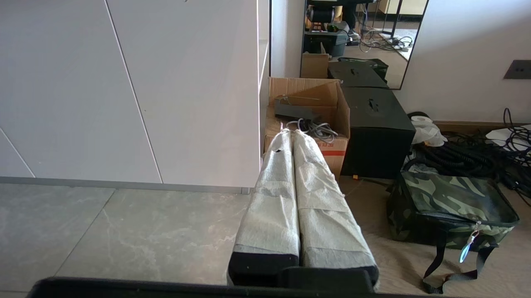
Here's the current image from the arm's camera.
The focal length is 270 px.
(1) Suppose I mirror this picture across its vertical axis. Would the strap at pixel x=471, y=275 then appear on the left or right?
Solution: Left
(2) Which of the image's two halves, right or left, should you print if you want the camouflage bag at pixel x=450, y=212 in the print?
Solution: Right
